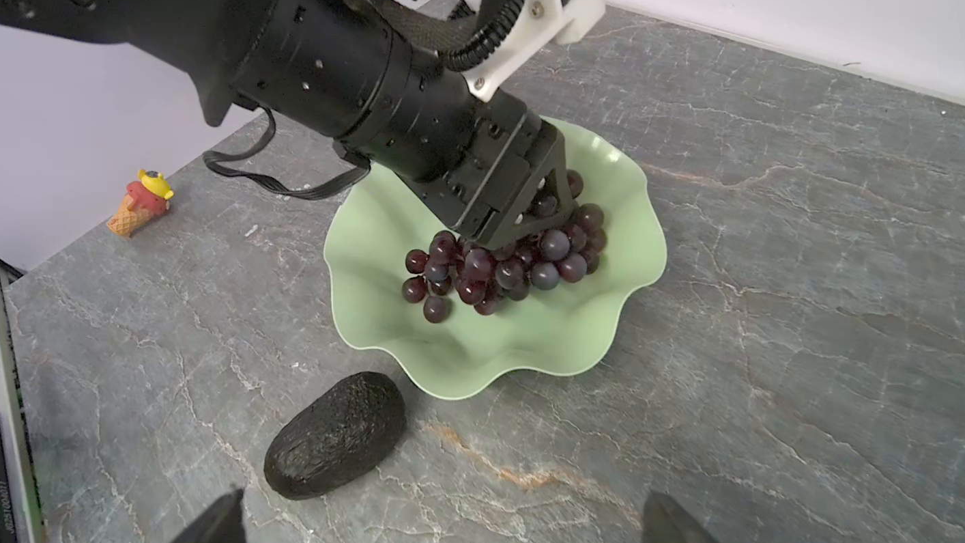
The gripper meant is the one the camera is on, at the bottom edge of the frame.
How far forward is the fruit bowl seen at (x=551, y=332), measured from the fingertips along where the gripper points? Report lengths in cm. Round it. Say it as you would aloud. -> nineteen centimetres
Side offset from my fingertips to the fruit bowl seen at (x=551, y=332)? Report lengths in cm. Round it. Say it as you would aloud. -> eight centimetres to the right
